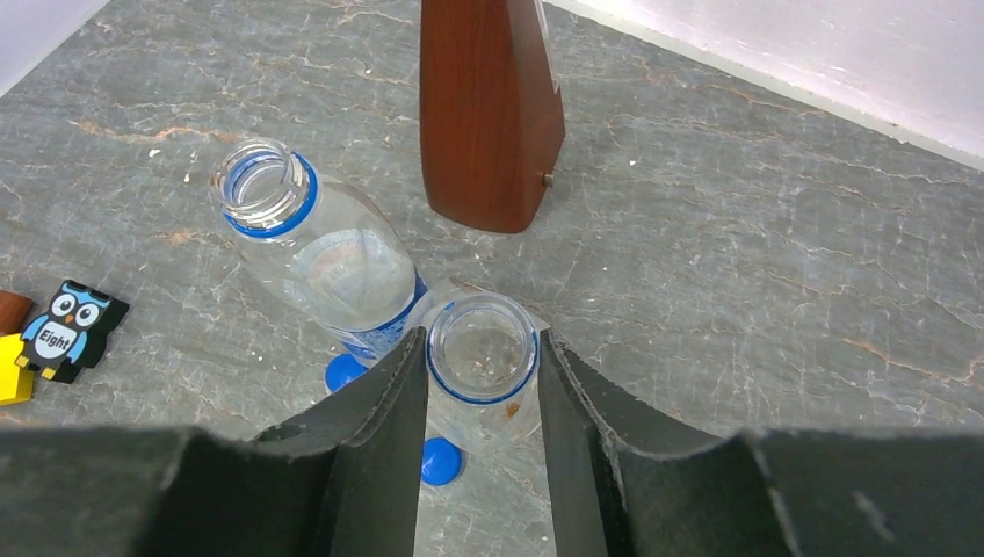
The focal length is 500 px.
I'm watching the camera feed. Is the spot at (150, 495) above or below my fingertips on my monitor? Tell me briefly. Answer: In the picture, the spot at (150, 495) is below the fingertips.
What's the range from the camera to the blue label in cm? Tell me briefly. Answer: Around 24.5 centimetres.
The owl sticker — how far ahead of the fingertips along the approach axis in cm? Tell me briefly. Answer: Approximately 11.8 centimetres.
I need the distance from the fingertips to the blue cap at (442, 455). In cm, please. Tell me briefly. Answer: Around 20.4 centimetres, I'd say.
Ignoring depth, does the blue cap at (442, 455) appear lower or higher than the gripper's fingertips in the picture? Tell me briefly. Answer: The blue cap at (442, 455) is lower in the picture.
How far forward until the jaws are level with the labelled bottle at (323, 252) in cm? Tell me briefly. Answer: 3.6 centimetres in the pointing direction.
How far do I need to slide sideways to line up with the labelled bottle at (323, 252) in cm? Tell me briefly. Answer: 5.6 centimetres to the left, roughly.
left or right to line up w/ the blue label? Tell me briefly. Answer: The blue label? left.
